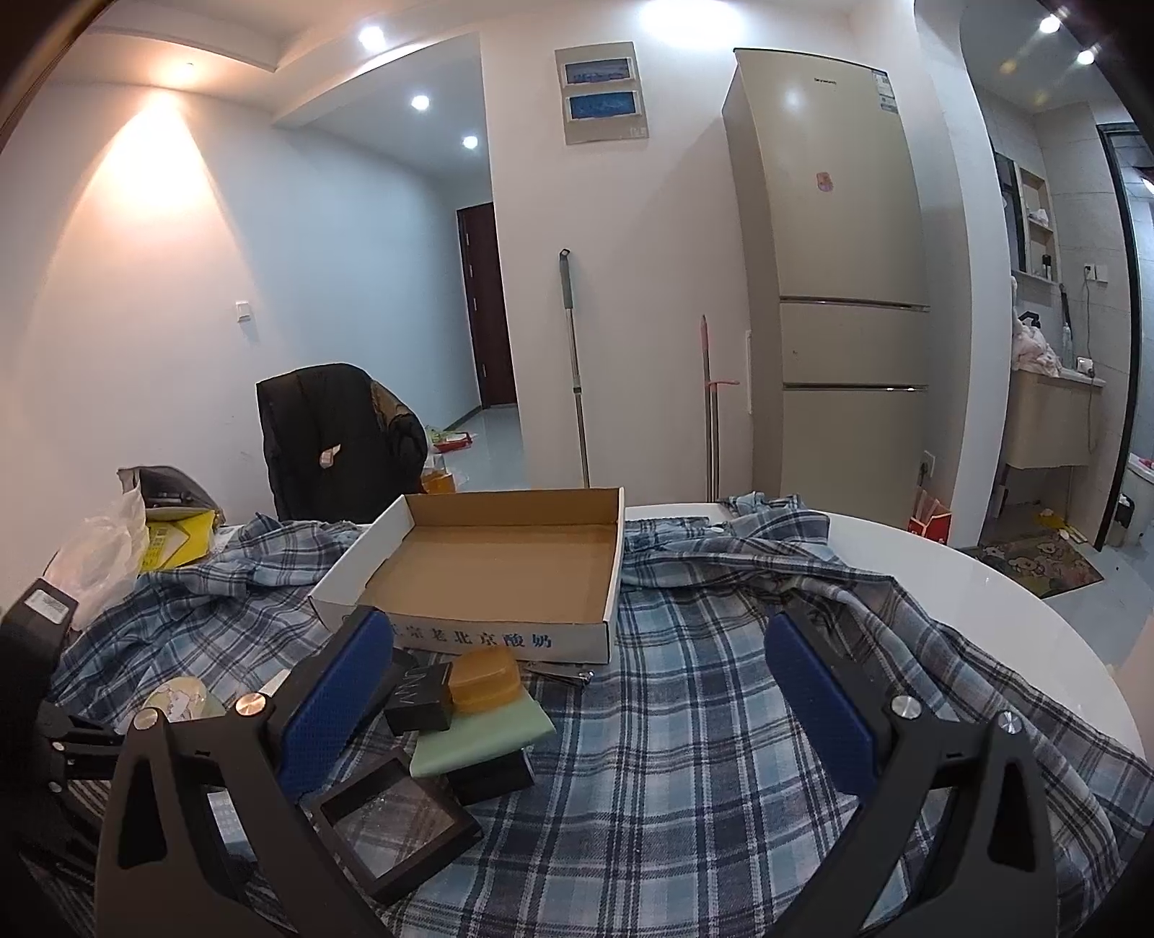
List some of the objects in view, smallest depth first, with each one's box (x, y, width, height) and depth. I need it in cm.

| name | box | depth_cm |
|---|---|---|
| green sponge pad | [409, 691, 146, 87] | 17.4 |
| small black box | [446, 750, 89, 55] | 18.1 |
| small black box | [384, 662, 69, 73] | 20.9 |
| orange soap bar | [449, 647, 73, 67] | 22.4 |
| white cardboard box | [309, 489, 316, 175] | 38.0 |
| beige refrigerator | [723, 49, 207, 478] | 90.6 |
| black jacket | [256, 364, 172, 159] | 140.1 |

